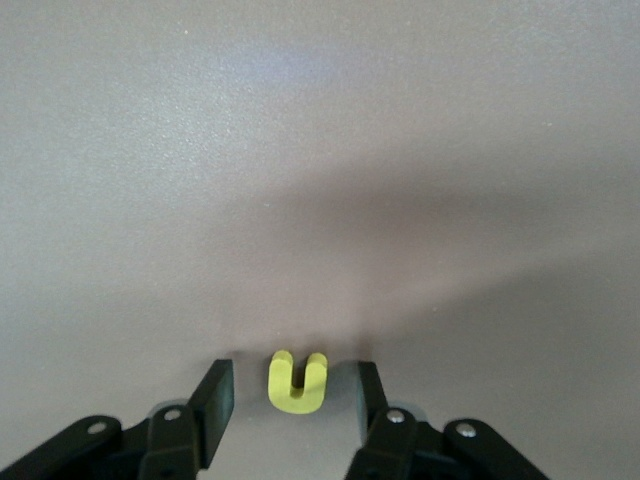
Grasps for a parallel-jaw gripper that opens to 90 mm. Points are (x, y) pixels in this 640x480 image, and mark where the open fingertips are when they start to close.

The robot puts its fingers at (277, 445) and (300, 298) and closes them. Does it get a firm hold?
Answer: Yes

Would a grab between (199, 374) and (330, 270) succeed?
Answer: No

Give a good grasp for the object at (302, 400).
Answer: [[245, 368], [353, 386]]

